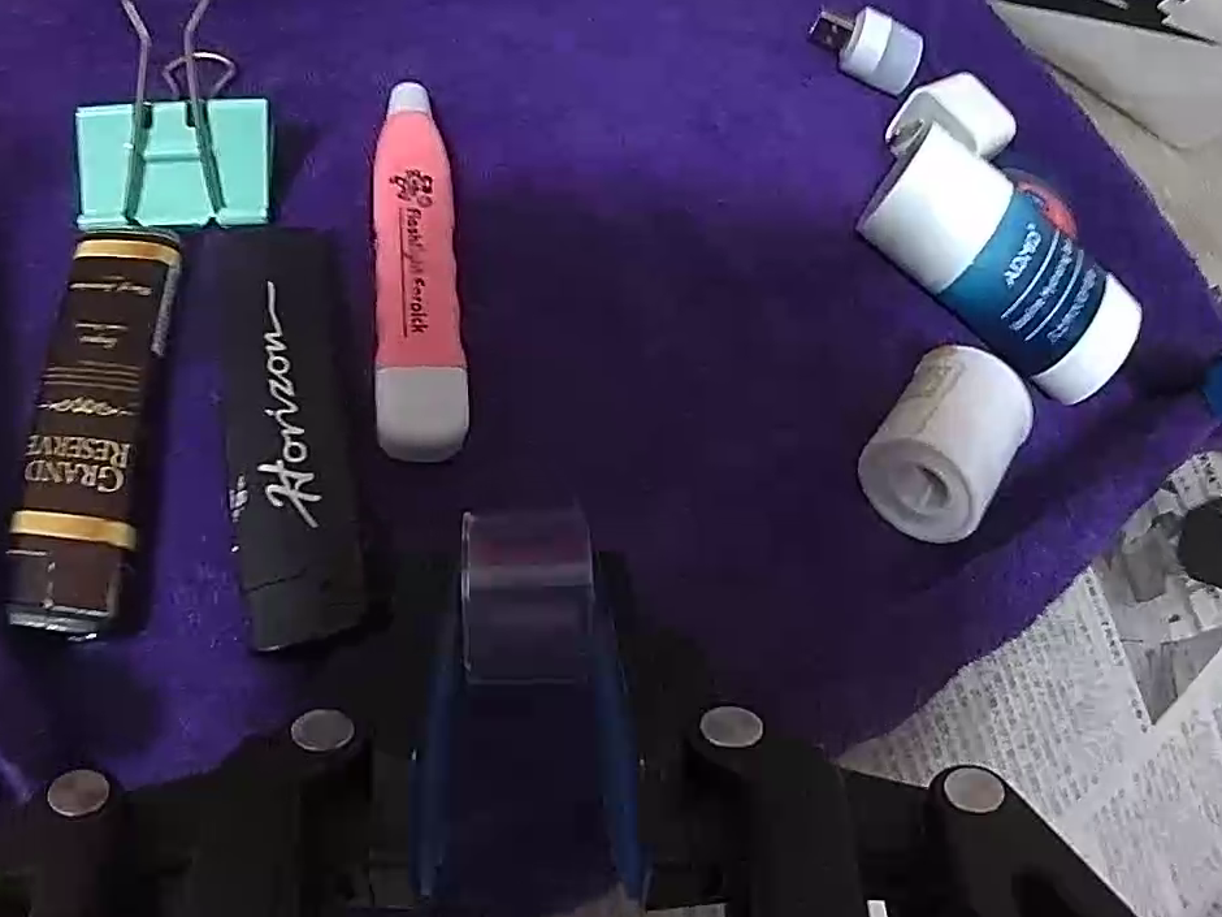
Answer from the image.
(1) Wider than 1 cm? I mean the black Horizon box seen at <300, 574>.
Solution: Yes.
